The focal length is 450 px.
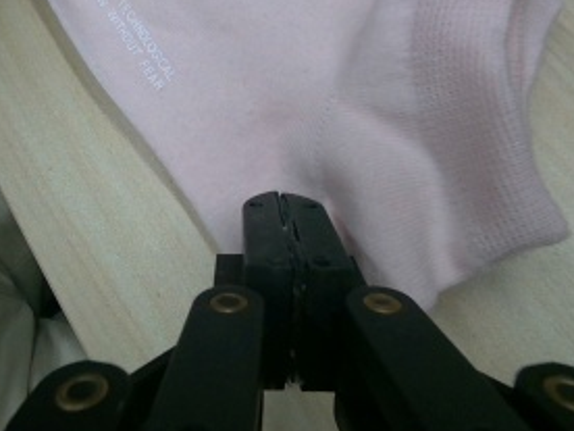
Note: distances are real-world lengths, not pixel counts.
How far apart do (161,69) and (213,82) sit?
16mm

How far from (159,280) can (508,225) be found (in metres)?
0.083

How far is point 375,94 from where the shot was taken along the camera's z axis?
11.1 centimetres

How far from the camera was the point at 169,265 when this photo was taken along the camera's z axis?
0.117 metres

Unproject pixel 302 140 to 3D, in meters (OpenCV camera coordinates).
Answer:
(0.004, -0.019, 0.117)

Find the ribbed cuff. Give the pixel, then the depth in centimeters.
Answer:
(466, 111), 10.2 centimeters

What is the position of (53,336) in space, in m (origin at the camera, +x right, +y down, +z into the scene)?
(-0.117, 0.060, 0.216)

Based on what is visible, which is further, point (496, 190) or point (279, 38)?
point (279, 38)

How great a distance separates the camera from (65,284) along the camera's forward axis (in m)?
0.119

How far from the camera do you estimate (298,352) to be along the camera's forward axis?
2.99 inches

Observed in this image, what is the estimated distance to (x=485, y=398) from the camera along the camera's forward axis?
0.174 feet

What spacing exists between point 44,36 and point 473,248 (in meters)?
0.135

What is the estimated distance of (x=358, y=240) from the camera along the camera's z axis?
0.096 m

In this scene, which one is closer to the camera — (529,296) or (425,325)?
(425,325)

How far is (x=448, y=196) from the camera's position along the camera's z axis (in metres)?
0.106

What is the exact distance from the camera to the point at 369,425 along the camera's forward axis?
65 millimetres
